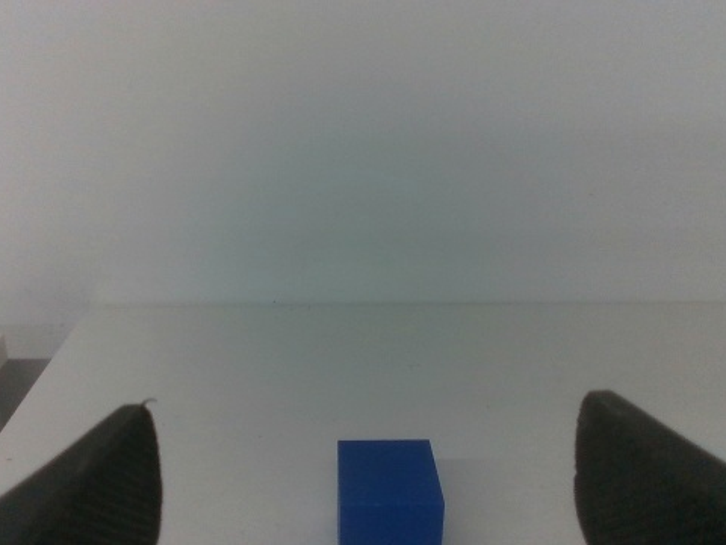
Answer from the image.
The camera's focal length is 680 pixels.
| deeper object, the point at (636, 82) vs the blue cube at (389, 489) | point at (636, 82) |
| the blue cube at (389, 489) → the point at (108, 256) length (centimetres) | 40.1 |
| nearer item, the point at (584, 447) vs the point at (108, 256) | point at (584, 447) |
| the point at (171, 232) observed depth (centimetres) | 62.0 |
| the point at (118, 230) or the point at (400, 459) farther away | point at (118, 230) |
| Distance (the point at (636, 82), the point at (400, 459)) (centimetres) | 39.9 |
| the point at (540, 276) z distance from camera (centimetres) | 64.7 |
